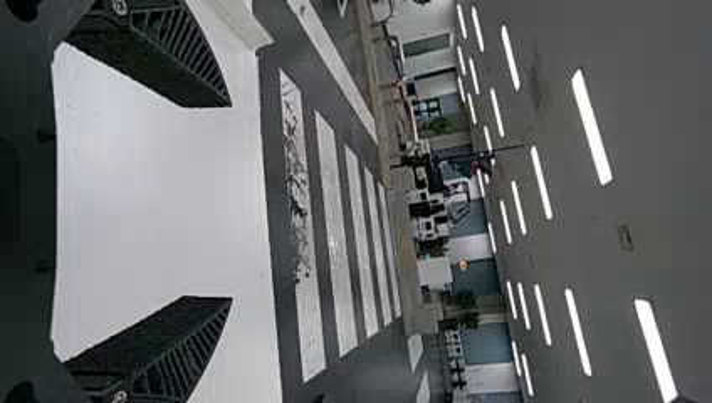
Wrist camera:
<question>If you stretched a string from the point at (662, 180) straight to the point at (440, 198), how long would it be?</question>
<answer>724 centimetres</answer>
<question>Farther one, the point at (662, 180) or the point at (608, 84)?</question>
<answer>the point at (608, 84)</answer>
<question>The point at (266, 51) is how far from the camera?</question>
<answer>264 centimetres</answer>
